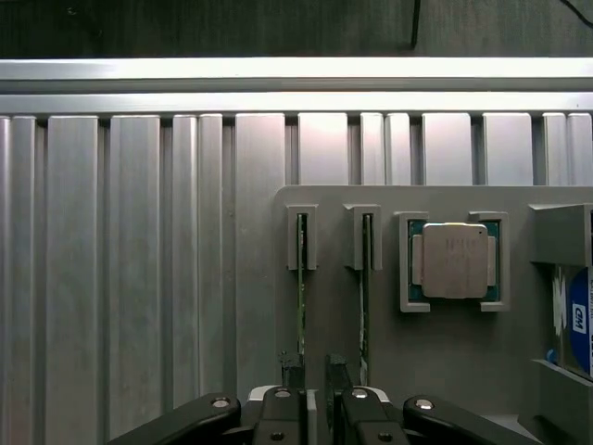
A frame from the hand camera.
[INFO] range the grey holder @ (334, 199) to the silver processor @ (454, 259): 7.8 cm
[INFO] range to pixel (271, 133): 23.2 cm
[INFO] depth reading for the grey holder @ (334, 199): 22.5 cm
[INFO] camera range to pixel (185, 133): 23.2 cm
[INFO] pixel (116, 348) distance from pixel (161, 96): 16.1 cm
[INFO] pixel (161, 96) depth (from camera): 23.2 cm
